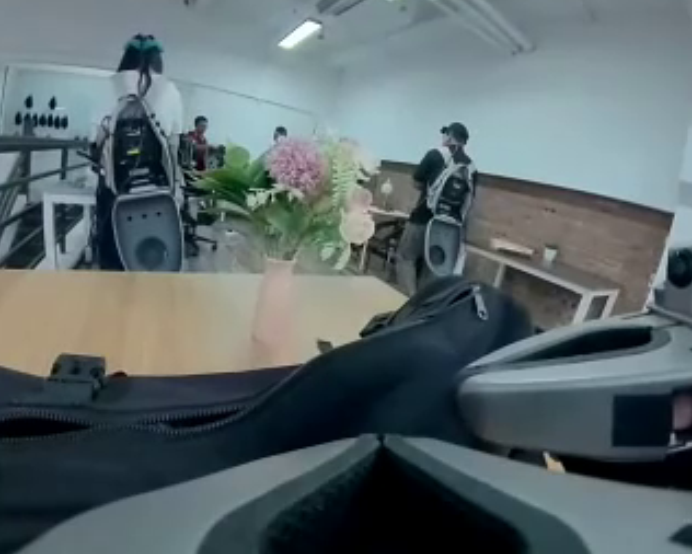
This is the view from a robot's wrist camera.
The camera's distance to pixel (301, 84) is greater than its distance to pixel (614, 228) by 3.23 m.
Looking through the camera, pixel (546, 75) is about 2.53 m away.
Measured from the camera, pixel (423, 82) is 3.83 m away.
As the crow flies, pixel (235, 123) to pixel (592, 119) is 5.09 m.
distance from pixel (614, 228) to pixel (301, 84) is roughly 5.36 m
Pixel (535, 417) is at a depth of 0.09 m.
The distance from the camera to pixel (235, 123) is 5.19 m.
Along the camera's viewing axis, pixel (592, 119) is 2.23 m out.
